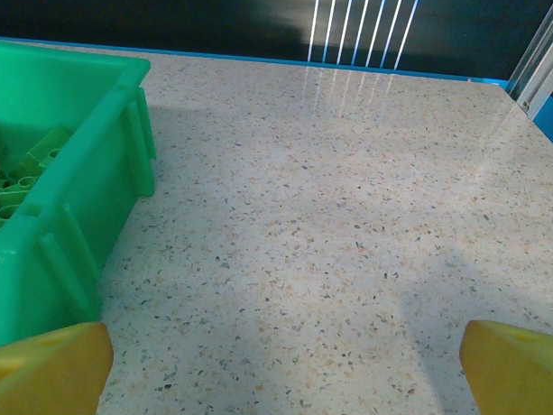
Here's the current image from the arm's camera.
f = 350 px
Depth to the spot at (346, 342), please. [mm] Roughly 178 millimeters from the viewpoint.
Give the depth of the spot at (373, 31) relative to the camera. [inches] About 16.2 inches.
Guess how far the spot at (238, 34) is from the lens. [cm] Depth: 41.7 centimeters.
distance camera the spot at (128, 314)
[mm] Somewhere near 179 millimeters.
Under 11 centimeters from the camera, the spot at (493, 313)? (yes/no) no
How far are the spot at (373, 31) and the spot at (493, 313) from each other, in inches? Best guess: 13.5 inches.
